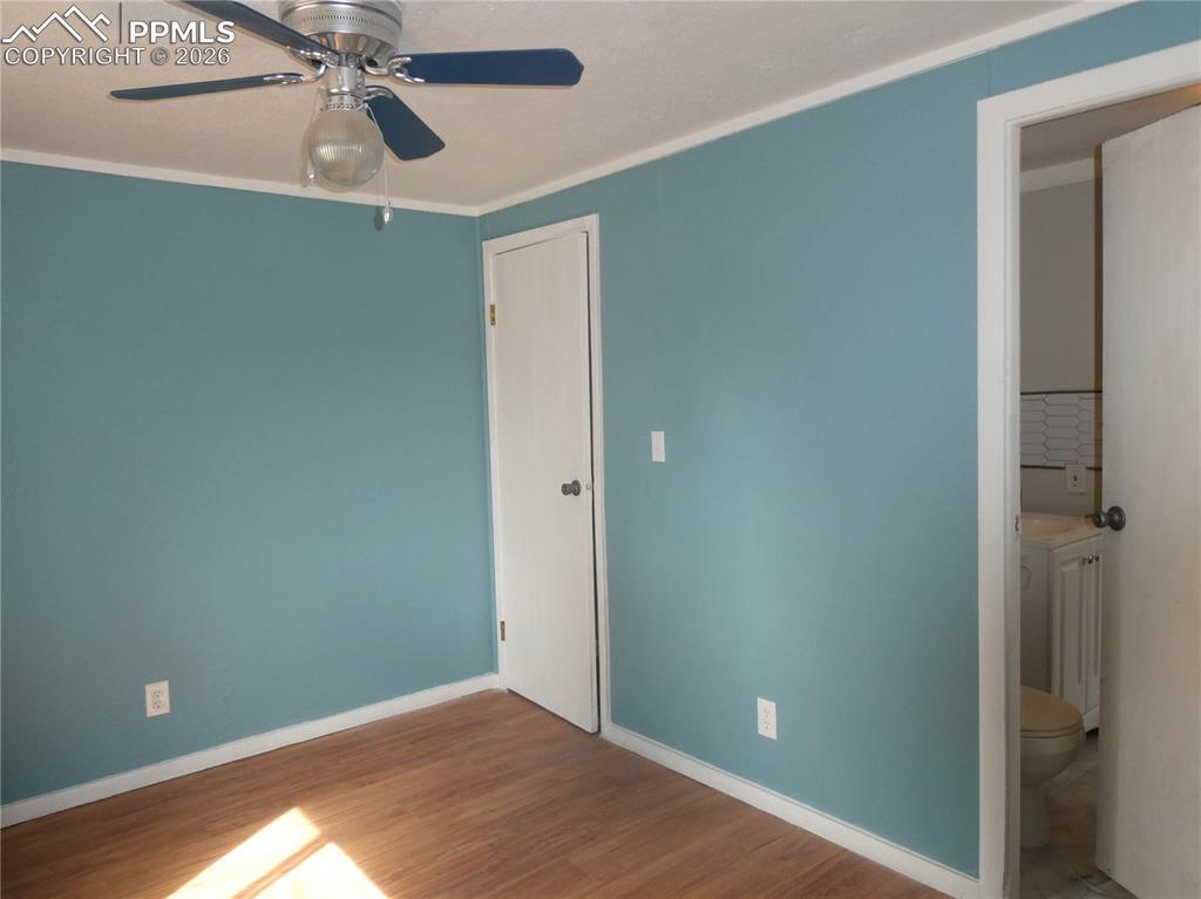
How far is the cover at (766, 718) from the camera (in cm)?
263.7
